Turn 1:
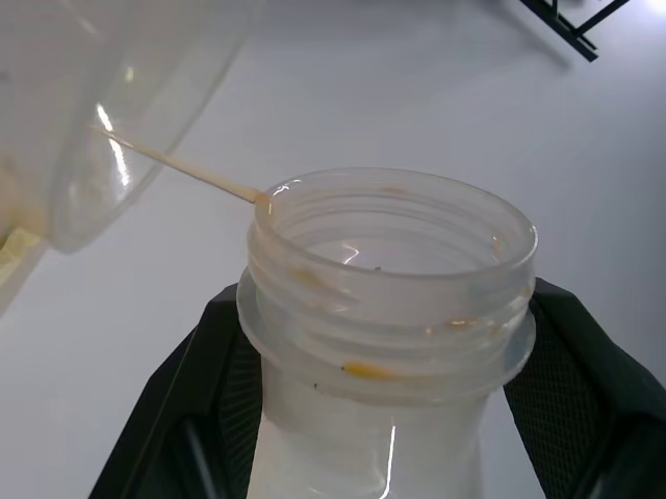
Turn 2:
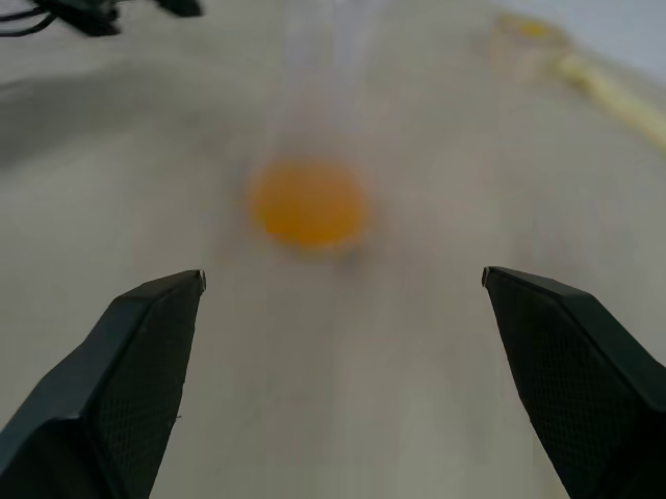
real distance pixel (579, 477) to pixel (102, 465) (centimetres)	7
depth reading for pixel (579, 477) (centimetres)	7
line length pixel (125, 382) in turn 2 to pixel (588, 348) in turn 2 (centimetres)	7
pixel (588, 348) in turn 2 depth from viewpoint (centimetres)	7
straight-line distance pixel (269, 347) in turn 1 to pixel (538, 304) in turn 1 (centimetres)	5
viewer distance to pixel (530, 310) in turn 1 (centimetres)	8
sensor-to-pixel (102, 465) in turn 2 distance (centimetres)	6
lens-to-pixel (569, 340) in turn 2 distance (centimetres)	7
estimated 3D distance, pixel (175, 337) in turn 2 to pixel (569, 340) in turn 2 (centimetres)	7
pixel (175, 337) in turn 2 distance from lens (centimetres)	8
